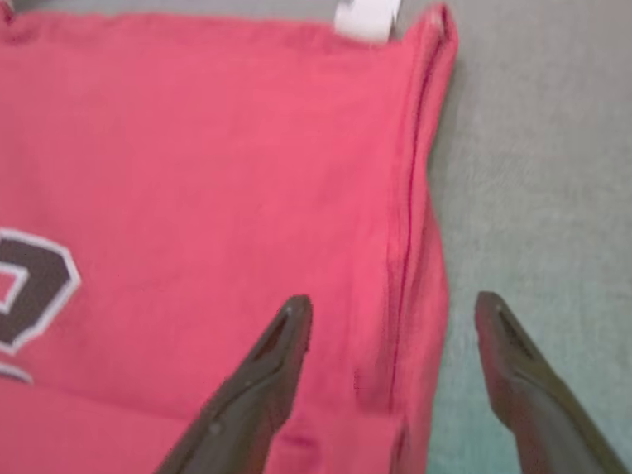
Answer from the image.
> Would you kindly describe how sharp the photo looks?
Soft and slightly blurry
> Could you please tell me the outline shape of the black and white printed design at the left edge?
Angular, like a hexagon or octagon
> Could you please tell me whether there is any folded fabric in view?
Yes, there is a folded piece of reddish-pink fabric.
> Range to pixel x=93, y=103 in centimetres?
about 25 centimeters
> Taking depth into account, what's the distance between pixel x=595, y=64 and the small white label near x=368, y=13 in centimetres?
about 13 centimeters
